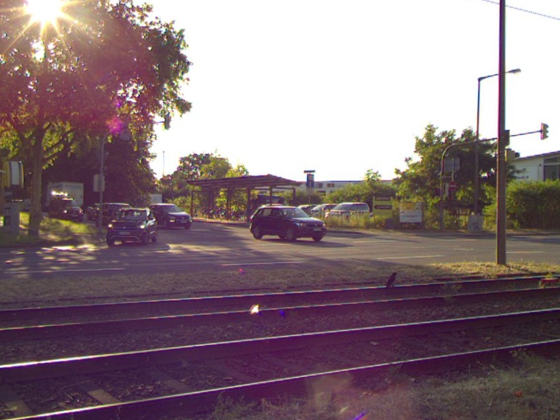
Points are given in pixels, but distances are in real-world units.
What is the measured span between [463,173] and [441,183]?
2.91m

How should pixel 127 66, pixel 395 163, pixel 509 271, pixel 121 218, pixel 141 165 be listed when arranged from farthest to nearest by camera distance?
1. pixel 141 165
2. pixel 395 163
3. pixel 127 66
4. pixel 121 218
5. pixel 509 271

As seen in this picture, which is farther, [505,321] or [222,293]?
[222,293]

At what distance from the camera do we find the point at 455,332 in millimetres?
8793

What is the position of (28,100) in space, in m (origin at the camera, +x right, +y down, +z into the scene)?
(-17.70, -7.39, 44.56)

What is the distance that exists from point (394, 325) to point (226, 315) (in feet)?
7.37

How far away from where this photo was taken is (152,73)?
3619 centimetres

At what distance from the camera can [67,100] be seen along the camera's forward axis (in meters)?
36.3

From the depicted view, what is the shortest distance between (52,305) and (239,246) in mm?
15541

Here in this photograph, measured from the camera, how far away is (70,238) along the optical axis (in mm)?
28465

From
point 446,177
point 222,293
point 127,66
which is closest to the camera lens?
point 222,293

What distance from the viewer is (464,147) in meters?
47.8

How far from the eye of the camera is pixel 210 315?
9.04 meters

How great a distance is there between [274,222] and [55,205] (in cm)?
2201

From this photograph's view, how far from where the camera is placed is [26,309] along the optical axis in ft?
29.5

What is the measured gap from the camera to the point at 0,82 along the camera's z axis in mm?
34641

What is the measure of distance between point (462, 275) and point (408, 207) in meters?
30.1

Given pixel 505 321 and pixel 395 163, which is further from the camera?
pixel 395 163

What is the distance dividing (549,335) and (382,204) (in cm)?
3732

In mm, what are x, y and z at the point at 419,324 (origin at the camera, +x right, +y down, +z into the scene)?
(1756, 1414, 8793)

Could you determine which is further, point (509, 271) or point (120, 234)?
point (120, 234)

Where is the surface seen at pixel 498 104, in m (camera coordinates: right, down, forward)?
(5.71, -2.69, 18.38)

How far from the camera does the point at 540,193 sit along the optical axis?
5321cm
